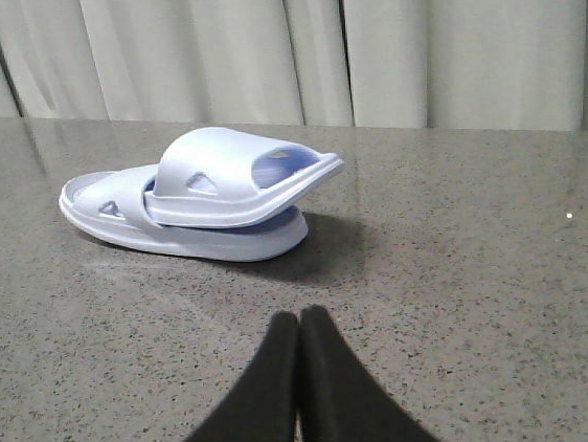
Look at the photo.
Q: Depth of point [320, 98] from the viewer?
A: 69.2 centimeters
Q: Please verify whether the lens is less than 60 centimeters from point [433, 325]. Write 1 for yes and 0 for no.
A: 1
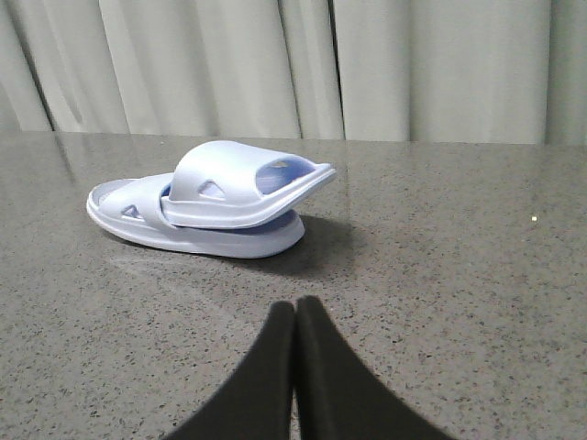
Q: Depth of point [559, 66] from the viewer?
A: 53.8 centimeters
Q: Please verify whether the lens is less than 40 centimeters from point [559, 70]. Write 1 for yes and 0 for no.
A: 0
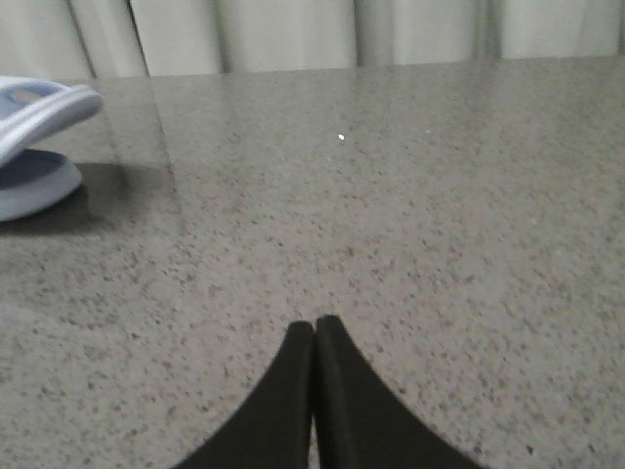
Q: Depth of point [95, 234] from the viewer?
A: 30.4 centimeters
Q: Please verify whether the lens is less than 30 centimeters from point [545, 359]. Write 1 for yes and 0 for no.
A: 1
